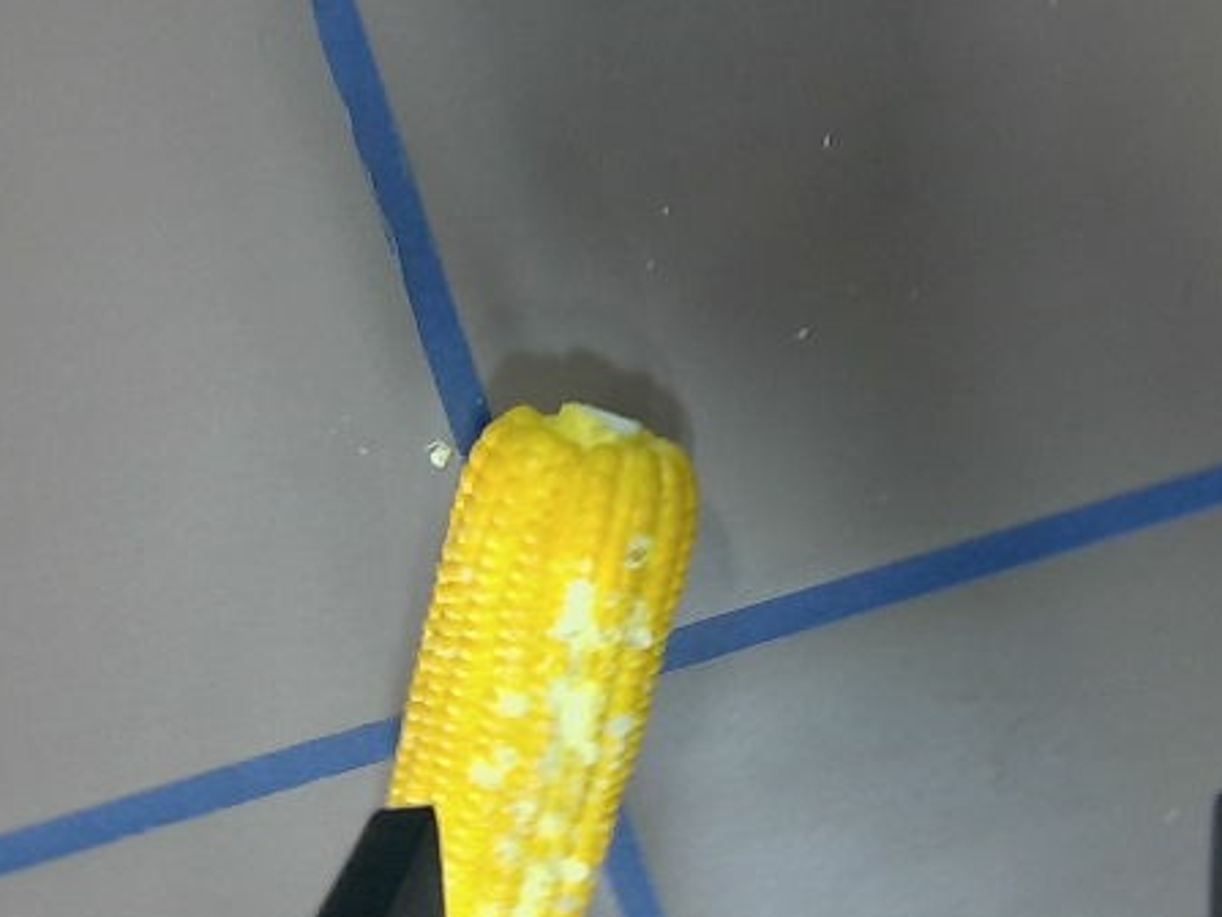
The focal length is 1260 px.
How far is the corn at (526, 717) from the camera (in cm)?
26.6
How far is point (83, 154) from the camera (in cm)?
28.2
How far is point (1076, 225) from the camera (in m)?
0.296
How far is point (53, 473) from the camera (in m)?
0.292
